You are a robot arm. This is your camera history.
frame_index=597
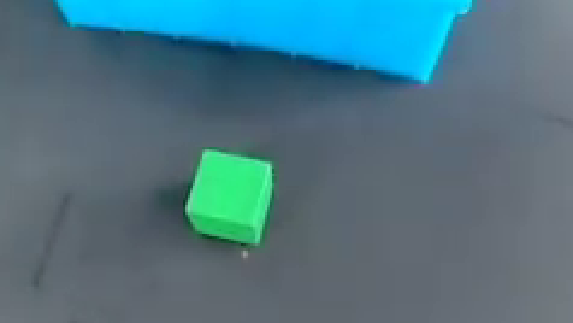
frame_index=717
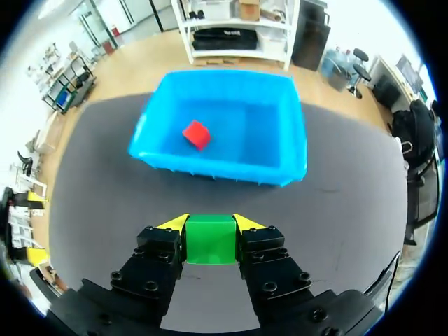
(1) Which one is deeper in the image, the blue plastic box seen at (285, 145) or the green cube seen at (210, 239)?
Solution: the blue plastic box
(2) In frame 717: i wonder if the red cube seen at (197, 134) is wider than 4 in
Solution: Nope.
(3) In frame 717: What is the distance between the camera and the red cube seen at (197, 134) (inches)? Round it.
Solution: Around 9 in.
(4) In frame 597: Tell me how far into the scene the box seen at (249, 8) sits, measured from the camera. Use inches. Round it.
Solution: Looks like 9 in.
